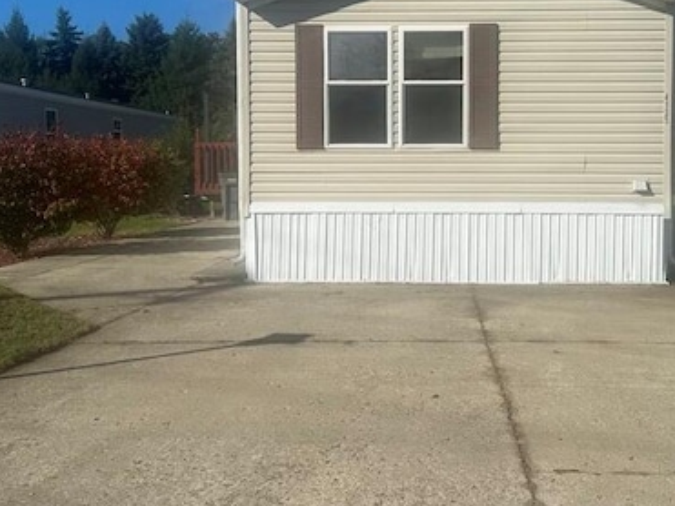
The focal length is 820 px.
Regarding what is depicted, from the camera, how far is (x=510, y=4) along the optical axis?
889 centimetres

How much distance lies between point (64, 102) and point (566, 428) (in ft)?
86.4

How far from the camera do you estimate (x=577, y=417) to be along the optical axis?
4592mm

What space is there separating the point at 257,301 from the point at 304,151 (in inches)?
74.3

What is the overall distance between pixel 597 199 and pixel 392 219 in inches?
92.0

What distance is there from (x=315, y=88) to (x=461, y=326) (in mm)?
3521

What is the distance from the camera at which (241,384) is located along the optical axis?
5.41m

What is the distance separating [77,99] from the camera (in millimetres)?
28947

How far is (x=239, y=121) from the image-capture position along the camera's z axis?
9.28 m

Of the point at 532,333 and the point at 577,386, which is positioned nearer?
the point at 577,386

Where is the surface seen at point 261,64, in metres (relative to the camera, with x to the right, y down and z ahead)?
(-0.86, -2.14, 9.27)

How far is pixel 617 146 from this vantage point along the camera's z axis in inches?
348

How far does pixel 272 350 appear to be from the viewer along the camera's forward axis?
20.6 ft

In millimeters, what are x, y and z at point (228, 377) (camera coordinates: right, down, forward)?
(-705, 811, 5578)

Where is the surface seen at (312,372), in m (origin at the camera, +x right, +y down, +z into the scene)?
(-0.16, 0.80, 5.65)

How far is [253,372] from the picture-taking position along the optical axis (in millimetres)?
5693

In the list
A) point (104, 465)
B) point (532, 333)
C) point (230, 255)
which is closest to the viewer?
point (104, 465)

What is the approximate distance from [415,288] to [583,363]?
3395mm

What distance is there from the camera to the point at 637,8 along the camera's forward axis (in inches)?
342

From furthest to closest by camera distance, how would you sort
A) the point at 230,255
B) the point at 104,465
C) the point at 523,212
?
the point at 230,255, the point at 523,212, the point at 104,465

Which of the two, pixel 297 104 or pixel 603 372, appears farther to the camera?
pixel 297 104

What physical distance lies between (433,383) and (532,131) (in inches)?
177

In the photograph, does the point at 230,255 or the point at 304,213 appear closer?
the point at 304,213
